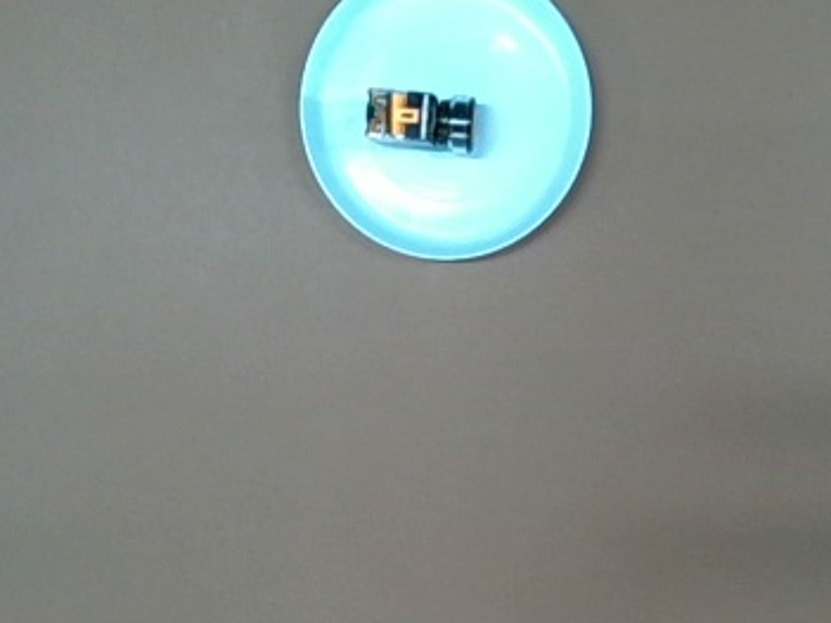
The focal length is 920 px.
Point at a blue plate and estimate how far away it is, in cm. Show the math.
Pixel: (441, 24)
Edges: (301, 107), (590, 107)
Span in pixels = 590 - 301 = 289 px
Actual span ~ 18.3 cm
Distance = focal length * actual span / span in pixels = 920 * 18.3 / 289 = 58.3 cm
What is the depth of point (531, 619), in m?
0.649
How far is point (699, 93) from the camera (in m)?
0.587
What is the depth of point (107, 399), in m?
0.632
